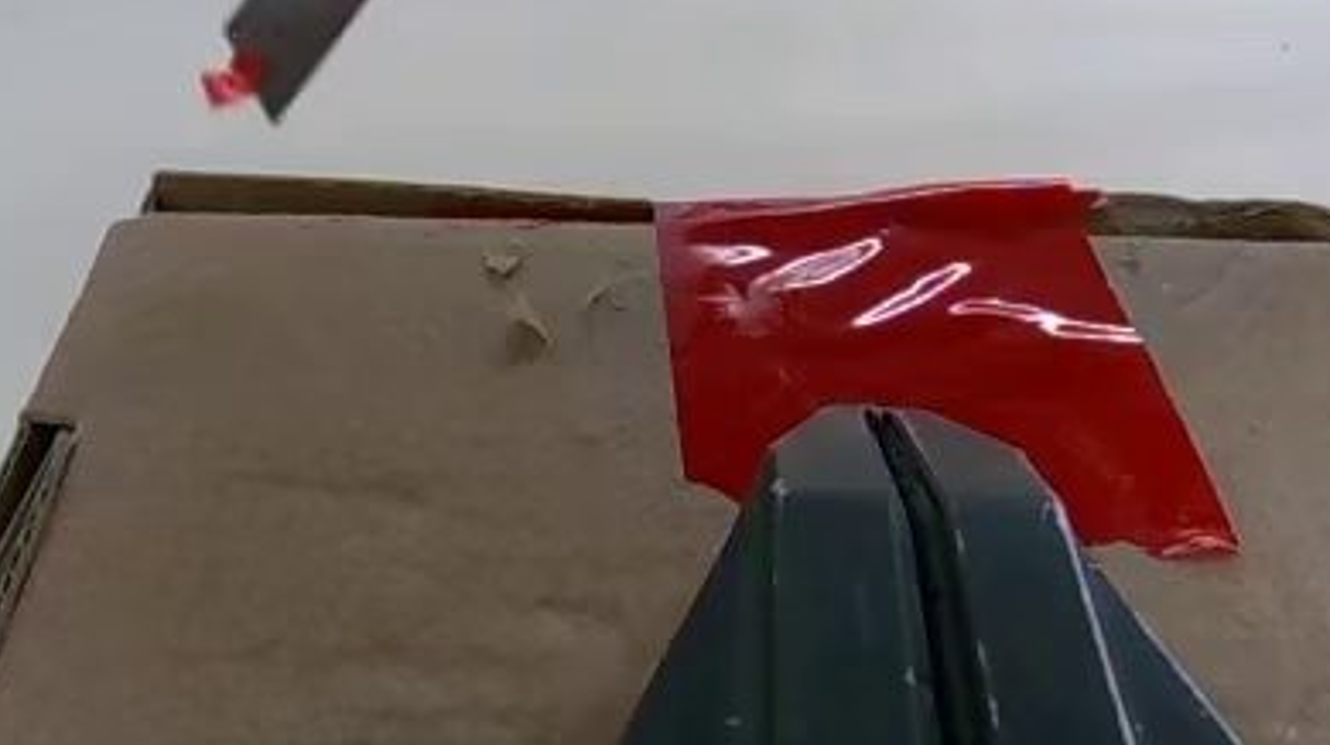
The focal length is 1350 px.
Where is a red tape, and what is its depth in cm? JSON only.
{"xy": [924, 343], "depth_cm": 12.9}
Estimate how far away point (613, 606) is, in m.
0.10
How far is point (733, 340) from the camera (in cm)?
12.7
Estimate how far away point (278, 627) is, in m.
0.10
